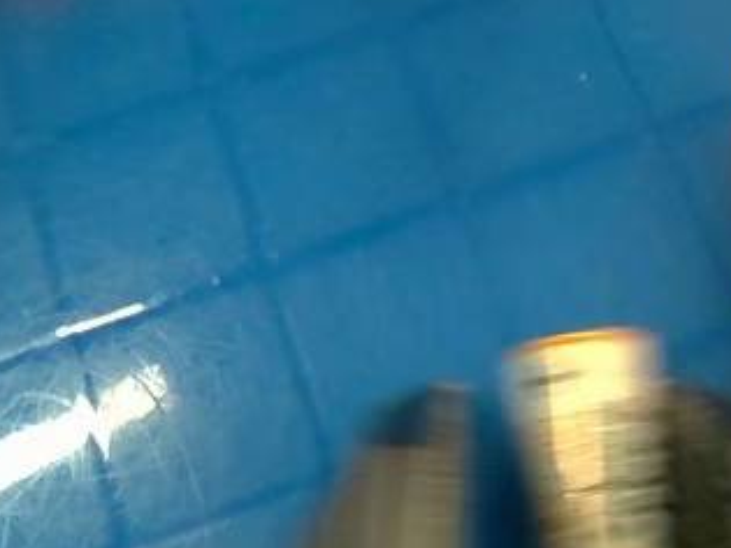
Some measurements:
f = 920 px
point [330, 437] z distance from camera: 11 cm
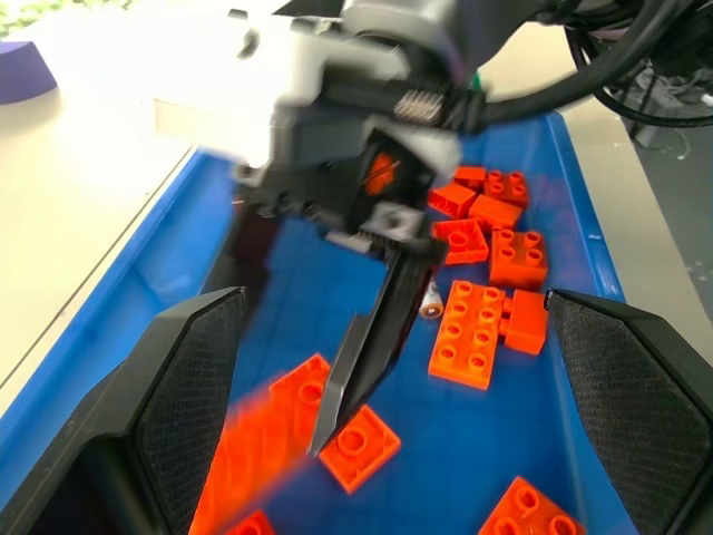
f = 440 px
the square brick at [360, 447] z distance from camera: 18 cm
